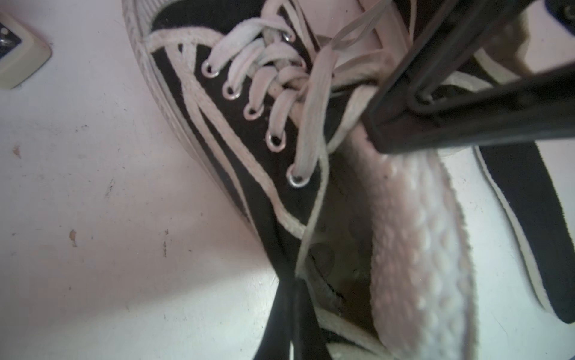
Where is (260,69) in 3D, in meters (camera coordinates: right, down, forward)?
(-0.012, -0.043, 0.086)

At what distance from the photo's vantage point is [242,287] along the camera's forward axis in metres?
0.152

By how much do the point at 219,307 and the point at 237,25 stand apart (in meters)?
0.165

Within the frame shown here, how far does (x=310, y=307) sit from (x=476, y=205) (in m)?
0.231

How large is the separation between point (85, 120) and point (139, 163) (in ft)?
0.147

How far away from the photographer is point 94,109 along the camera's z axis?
14.2cm

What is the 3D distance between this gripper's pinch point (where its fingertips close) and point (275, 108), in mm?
78

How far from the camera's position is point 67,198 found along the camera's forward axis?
5.26 inches

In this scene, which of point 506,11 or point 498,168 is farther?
point 498,168

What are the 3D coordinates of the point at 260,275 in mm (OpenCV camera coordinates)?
(-21, 71, 155)

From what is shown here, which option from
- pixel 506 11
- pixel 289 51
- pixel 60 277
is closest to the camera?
pixel 506 11

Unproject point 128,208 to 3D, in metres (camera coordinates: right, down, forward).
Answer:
(-0.112, 0.021, 0.140)

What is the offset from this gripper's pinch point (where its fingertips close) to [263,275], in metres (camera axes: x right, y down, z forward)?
(-0.019, 0.021, 0.060)

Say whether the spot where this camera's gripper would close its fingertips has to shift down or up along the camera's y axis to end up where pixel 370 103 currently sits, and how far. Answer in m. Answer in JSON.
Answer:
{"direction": "up", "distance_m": 0.075}

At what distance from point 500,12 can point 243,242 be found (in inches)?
6.36

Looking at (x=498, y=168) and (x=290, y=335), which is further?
(x=498, y=168)

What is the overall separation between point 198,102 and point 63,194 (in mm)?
124

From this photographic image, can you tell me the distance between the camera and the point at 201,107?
92mm

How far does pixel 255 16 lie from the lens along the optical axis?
9.0 cm

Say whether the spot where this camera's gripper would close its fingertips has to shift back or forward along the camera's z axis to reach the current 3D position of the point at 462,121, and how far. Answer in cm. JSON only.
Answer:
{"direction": "back", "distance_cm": 3.9}

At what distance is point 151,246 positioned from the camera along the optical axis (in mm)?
141

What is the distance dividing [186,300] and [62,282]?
0.251ft

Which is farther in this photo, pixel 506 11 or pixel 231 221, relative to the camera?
pixel 231 221

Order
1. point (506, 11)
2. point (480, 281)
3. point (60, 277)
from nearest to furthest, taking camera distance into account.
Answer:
1. point (506, 11)
2. point (60, 277)
3. point (480, 281)

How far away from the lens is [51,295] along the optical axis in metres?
0.127

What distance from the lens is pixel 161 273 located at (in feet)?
0.463

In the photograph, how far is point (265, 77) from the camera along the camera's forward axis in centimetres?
8.6
